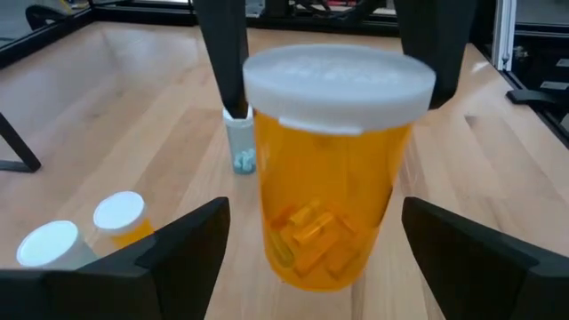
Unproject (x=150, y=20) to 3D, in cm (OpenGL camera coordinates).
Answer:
(-26.6, 27.9, -55.6)

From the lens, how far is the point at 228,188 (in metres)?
0.251

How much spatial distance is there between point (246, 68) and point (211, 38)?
11 mm

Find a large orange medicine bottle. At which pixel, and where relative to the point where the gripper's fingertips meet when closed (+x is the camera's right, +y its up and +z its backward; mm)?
[331,169], offset (-1, 18, 50)

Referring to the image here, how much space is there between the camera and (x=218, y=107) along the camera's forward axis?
0.344m

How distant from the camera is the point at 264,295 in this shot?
18.5 centimetres

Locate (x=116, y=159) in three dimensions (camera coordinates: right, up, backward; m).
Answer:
(-0.164, 0.003, -0.276)

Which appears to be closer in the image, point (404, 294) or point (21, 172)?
point (404, 294)

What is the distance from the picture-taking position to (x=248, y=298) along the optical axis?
7.22 inches

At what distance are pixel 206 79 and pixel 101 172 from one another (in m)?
0.190

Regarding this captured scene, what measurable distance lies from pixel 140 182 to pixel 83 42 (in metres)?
0.391

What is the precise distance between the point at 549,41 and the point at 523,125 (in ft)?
0.969

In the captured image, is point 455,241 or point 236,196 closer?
point 455,241

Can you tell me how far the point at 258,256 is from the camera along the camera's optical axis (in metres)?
0.205

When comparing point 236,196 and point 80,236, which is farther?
point 236,196

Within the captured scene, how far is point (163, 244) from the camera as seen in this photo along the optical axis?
0.228 feet

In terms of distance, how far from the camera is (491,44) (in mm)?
473

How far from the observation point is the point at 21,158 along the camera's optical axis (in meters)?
0.247
